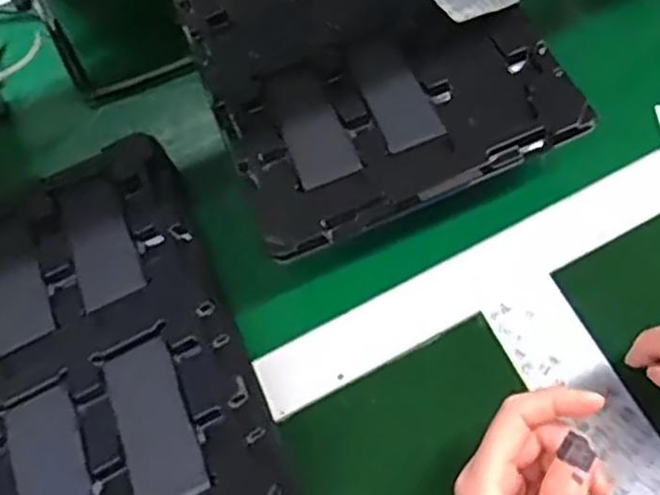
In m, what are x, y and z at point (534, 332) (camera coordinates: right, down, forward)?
(0.130, 0.053, 0.467)

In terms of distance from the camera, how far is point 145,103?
0.586m

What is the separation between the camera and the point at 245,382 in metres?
0.452

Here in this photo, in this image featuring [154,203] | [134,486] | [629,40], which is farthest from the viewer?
[629,40]

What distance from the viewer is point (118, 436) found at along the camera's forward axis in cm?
45.0

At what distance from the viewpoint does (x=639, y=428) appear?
0.432 m

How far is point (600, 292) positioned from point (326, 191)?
7.29 inches

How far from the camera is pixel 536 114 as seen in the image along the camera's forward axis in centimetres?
45.1

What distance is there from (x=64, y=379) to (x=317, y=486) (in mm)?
158

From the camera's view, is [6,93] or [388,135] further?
[6,93]

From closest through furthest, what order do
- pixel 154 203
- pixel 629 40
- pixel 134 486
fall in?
1. pixel 134 486
2. pixel 154 203
3. pixel 629 40

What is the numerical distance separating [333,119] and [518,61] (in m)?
0.129

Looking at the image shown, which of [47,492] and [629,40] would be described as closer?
[47,492]

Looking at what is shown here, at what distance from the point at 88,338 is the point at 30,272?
62mm

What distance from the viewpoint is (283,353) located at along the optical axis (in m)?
0.492

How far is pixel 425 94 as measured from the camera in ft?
1.550

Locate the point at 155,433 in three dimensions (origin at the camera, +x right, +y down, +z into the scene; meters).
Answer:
(-0.092, 0.099, 0.444)

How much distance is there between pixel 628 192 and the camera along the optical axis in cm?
48.9

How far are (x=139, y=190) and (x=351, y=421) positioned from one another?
7.90 inches

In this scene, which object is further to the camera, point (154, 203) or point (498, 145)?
point (154, 203)

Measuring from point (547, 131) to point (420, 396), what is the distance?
18.0 cm

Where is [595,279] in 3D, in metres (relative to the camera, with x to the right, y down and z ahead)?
(0.170, 0.021, 0.466)

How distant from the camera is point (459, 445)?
1.492 ft
